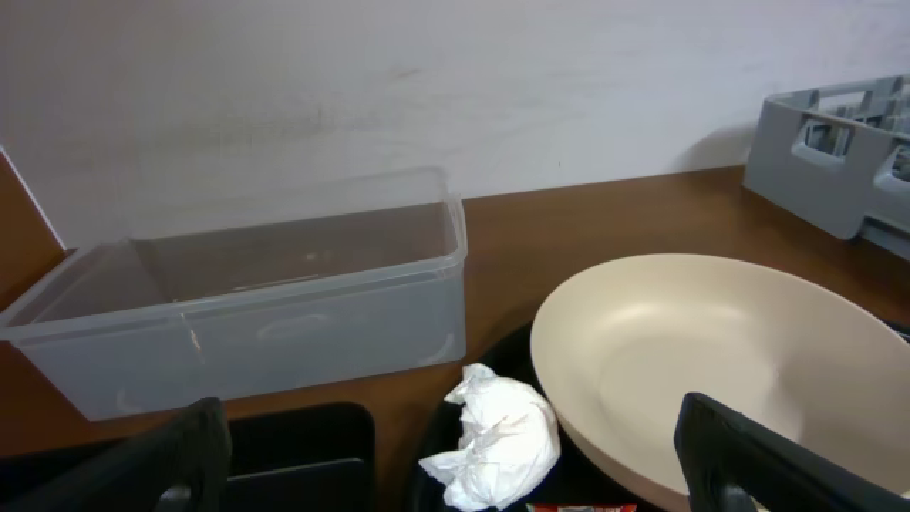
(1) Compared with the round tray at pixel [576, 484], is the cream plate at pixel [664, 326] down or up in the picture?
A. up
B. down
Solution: A.
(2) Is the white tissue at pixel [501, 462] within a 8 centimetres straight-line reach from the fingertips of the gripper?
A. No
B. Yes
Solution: A.
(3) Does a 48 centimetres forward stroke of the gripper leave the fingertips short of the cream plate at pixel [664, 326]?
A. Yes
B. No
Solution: B.
